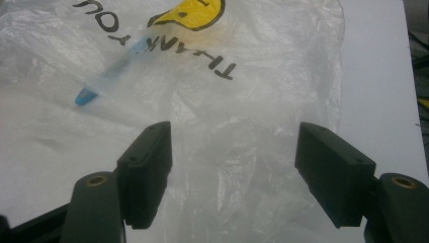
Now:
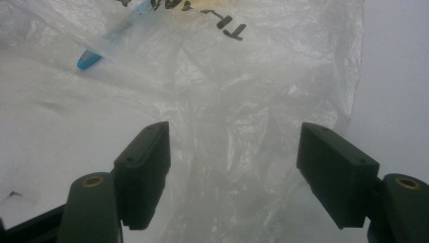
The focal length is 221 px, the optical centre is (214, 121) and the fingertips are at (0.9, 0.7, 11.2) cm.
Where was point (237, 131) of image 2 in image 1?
[227, 171]
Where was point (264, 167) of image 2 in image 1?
[253, 206]
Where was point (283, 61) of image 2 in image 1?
[270, 100]
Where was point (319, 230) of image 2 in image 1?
out of view
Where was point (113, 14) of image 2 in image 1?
[112, 53]
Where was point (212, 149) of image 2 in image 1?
[203, 191]
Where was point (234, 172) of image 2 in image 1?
[224, 212]
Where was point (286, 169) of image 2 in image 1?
[274, 208]
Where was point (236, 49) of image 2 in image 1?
[226, 88]
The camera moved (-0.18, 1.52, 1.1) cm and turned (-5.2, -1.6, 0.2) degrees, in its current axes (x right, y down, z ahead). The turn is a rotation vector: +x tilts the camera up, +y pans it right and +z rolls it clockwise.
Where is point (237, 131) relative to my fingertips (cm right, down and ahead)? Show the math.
Same point in image 1: (227, 171)
Lens distortion: small
Corrected for the turn = (227, 171) rotated by (5.2, 1.6, -0.2) degrees = (233, 150)
Disparity in y = 150 - 131 = 19 px
Pixels from centre = 150 - 121 = 29 px
Depth = (focal length * move down - pixels from centre * move ahead) / disparity = (221 * 1.52 - 29 * 1.1) / 19 = (335.92 - 31.9) / 19 = 304.02 / 19 = 16.0 cm
Right of the camera = (x - centre x) * depth / focal length = (237 - 214) * 16.0 / 221 = 1.7 cm
Down from the camera = (y - centre y) * depth / focal length = (131 - 121) * 16.0 / 221 = 0.7 cm
From the fingertips = (right, down, depth) - fingertips = (1.7, 0.7, 16.0) - (0.9, 0.7, 11.2) = (0.8, 0.0, 4.8) cm
Between the fingers? no
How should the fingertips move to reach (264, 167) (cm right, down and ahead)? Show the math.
Same point in image 1: (253, 206)
Lens distortion: small
Corrected for the turn = (253, 206) rotated by (5.2, 1.6, -0.2) degrees = (258, 184)
Disparity in y = 184 - 167 = 17 px
Pixels from centre = 184 - 121 = 63 px
Depth = (focal length * move down - pixels from centre * move ahead) / disparity = (221 * 1.52 - 63 * 1.1) / 17 = (335.92 - 69.3) / 17 = 266.62 / 17 = 15.7 cm
Right of the camera = (x - centre x) * depth / focal length = (264 - 214) * 15.7 / 221 = 3.6 cm
Down from the camera = (y - centre y) * depth / focal length = (167 - 121) * 15.7 / 221 = 3.3 cm
From the fingertips = (right, down, depth) - fingertips = (3.6, 3.3, 15.7) - (0.9, 0.7, 11.2) = (2.7, 2.6, 4.5) cm
Between the fingers? no
